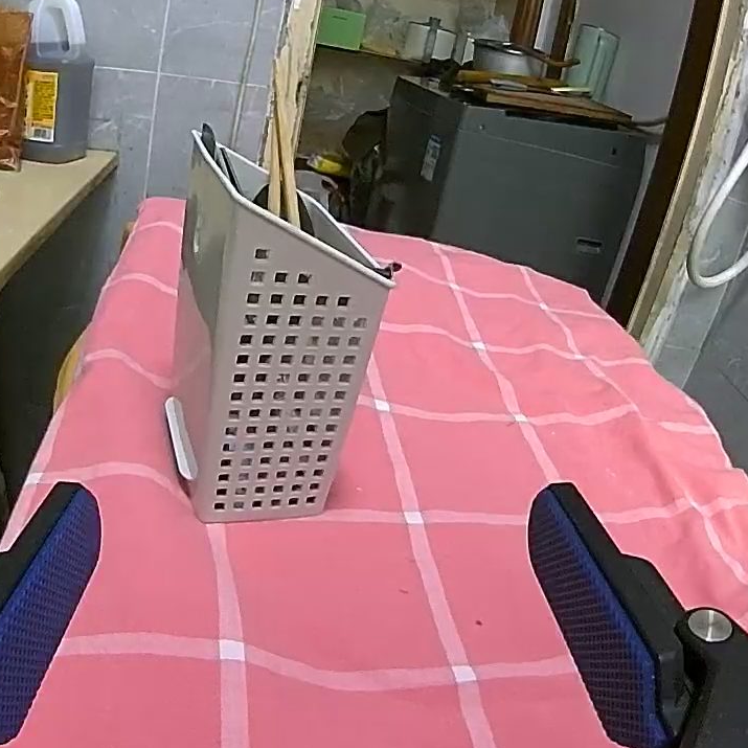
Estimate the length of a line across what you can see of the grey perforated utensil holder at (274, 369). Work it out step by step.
True span ≈ 17.5 cm
Edges: (262, 520), (296, 184)
Span in the image = sqrt((296 - 262)^2 + (520 - 184)^2) = 338 px
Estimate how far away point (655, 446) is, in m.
0.422
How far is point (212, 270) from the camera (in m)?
0.263
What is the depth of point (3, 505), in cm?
104.2
